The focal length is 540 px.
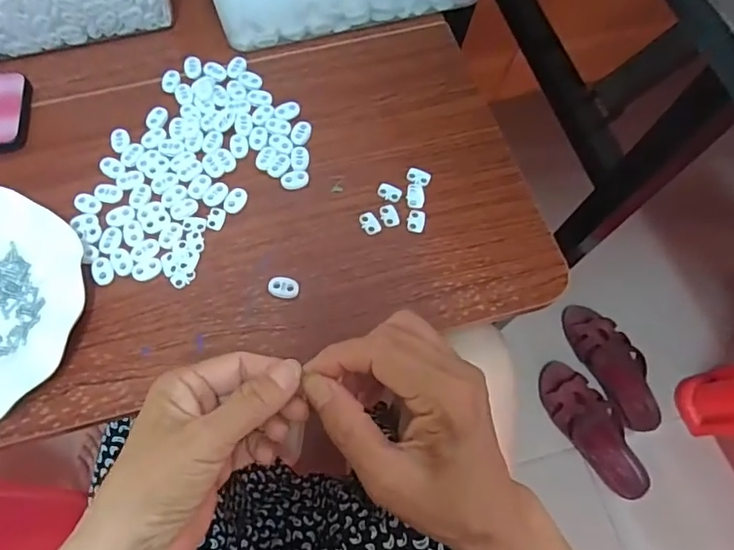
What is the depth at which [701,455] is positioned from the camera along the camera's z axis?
3.108 feet

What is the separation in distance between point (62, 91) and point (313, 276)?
0.297 metres

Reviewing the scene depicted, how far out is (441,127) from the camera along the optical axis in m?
0.470

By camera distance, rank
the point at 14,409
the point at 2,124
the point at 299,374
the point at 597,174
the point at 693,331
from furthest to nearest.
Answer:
the point at 693,331
the point at 597,174
the point at 2,124
the point at 14,409
the point at 299,374

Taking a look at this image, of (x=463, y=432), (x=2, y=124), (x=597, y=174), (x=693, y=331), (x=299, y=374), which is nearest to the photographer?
(x=463, y=432)

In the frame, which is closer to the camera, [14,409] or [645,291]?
[14,409]

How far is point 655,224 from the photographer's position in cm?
135.9

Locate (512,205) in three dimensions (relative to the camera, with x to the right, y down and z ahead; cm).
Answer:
(11.4, -5.5, 44.3)

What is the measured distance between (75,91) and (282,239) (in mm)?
248

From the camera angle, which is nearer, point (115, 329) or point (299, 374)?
point (299, 374)

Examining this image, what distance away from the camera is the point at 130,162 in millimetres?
428

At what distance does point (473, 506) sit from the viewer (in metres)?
0.257

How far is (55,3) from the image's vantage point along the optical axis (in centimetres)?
43.6

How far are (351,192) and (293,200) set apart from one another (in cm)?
4.9

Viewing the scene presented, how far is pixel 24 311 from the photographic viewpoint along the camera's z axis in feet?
1.214

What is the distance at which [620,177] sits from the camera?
484 millimetres

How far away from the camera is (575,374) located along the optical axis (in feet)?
3.049

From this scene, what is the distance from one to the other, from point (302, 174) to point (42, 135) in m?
0.235

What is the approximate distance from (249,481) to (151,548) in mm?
404

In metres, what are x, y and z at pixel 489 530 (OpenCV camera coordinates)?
(0.057, 0.121, 0.262)

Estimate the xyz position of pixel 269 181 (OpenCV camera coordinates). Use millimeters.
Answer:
(-81, -77, 436)

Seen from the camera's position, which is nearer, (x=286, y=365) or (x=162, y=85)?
(x=286, y=365)

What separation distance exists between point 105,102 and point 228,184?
0.151 metres
